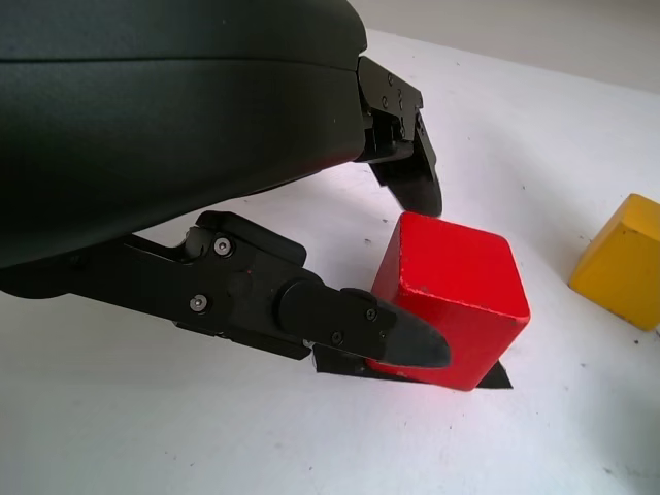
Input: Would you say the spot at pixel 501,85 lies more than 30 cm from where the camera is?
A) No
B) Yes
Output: B
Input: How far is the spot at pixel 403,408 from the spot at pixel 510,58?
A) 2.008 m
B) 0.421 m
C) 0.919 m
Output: B
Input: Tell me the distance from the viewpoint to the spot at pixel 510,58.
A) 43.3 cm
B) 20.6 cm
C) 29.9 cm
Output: A
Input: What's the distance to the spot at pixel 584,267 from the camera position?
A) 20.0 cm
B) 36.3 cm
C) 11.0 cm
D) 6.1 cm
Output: A
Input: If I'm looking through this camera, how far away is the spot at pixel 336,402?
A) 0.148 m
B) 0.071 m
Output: A
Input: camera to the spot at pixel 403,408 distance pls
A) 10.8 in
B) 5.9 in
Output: B
